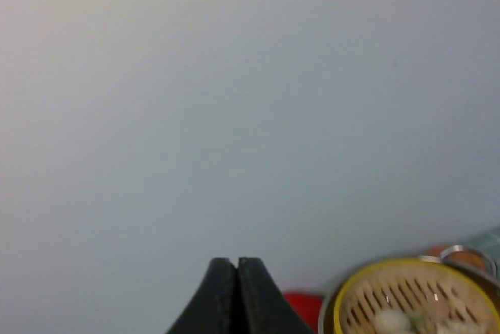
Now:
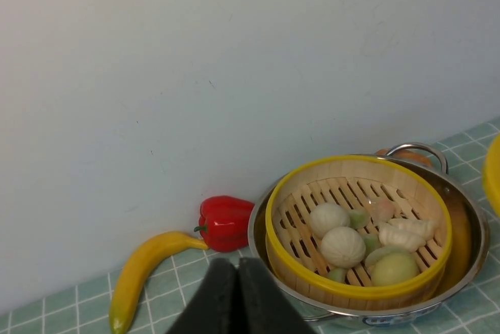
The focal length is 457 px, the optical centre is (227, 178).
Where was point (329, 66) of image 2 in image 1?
[383, 178]
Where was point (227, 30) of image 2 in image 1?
[295, 164]
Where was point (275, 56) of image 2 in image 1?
[336, 177]
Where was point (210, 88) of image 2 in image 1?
[281, 208]
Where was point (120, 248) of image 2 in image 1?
out of view
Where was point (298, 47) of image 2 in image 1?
[355, 168]
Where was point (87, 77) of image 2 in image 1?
[183, 212]
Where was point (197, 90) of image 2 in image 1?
[270, 210]
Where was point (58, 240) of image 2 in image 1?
out of view
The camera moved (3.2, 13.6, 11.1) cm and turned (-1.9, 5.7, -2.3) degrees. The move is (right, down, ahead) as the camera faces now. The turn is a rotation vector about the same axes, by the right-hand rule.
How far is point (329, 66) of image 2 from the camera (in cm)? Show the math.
Same point in image 1: (383, 178)
Lens distortion: small
Without the rotation = (383, 178) rotated by (1.9, -5.7, 2.3) degrees = (334, 168)
Shift in y = 168 − 66 = 102 px
Pixels from centre = 168 − 178 = -10 px
Depth = (focal length × move down − pixels from centre × move ahead) / shift = (457 × 13.6 − (-10) × 11.1) / 102 = (6215.2 − (-111)) / 102 = 6326.2 / 102 = 62.0 cm
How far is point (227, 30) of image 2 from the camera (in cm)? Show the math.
Same point in image 1: (295, 164)
Lens distortion: small
Without the rotation = (295, 164) rotated by (1.9, -5.7, 2.3) degrees = (250, 151)
Shift in y = 151 − 30 = 121 px
Pixels from centre = 151 − 178 = -27 px
Depth = (focal length × move down − pixels from centre × move ahead) / shift = (457 × 13.6 − (-27) × 11.1) / 121 = (6215.2 − (-299.7)) / 121 = 6514.9 / 121 = 53.8 cm
